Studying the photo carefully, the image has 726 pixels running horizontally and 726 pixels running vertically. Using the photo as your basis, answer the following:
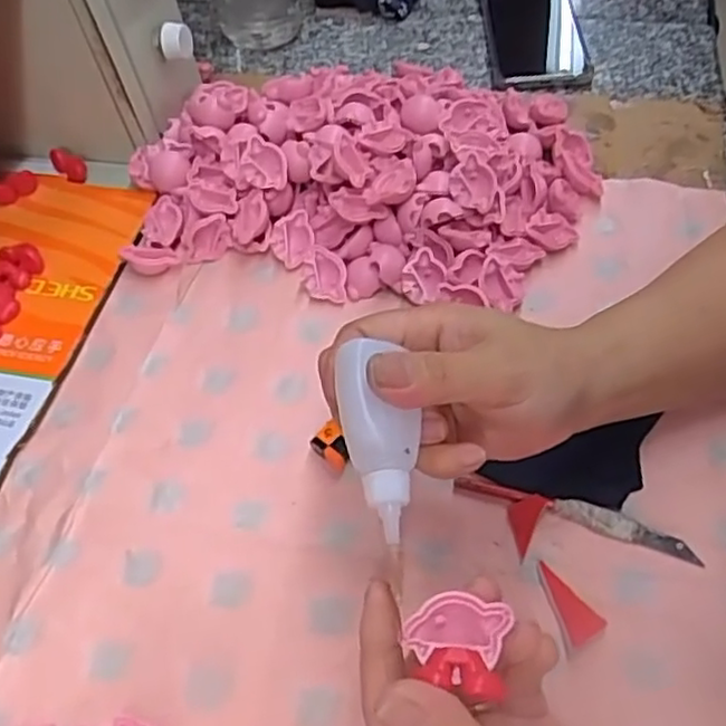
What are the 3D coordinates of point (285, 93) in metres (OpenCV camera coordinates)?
(-0.055, -0.191, 0.510)

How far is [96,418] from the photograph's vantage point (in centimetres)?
41.8

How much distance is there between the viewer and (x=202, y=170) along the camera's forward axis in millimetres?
487

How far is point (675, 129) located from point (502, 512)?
32.9cm

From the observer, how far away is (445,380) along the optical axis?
27.2 centimetres

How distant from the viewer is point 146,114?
49.3 centimetres

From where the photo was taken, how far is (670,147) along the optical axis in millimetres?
506

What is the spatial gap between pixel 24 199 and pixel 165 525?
0.275 metres

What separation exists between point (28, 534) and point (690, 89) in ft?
1.771

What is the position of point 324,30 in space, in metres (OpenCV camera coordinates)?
(-0.034, -0.292, 0.631)

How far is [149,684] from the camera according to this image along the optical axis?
0.340 meters

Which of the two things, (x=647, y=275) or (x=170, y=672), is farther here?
(x=647, y=275)

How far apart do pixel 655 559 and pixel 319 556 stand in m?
0.159

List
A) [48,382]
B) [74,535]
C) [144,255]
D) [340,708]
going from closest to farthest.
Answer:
[340,708] < [74,535] < [48,382] < [144,255]

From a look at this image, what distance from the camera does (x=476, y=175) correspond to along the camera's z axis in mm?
442

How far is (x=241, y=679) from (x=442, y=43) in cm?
50.9

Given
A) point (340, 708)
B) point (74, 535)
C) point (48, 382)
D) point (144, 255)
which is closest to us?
point (340, 708)

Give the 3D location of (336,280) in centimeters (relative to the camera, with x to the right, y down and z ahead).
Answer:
(-1.6, -5.1, 45.4)

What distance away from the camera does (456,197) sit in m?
0.439

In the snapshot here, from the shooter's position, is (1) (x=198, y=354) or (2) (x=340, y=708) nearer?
(2) (x=340, y=708)

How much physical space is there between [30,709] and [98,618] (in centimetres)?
4.5

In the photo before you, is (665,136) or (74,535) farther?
(665,136)

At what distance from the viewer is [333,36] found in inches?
24.68
